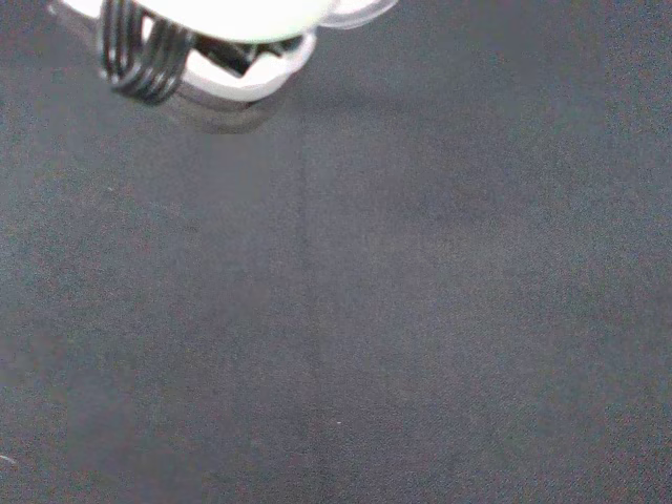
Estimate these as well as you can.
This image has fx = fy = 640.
the spot at [176, 210] range from camera: 26.2 cm
the spot at [527, 248] camera depth: 26.6 cm
farther target (the spot at [257, 160], the spot at [405, 20]): the spot at [405, 20]
closer: the spot at [618, 137] or the spot at [510, 244]: the spot at [510, 244]
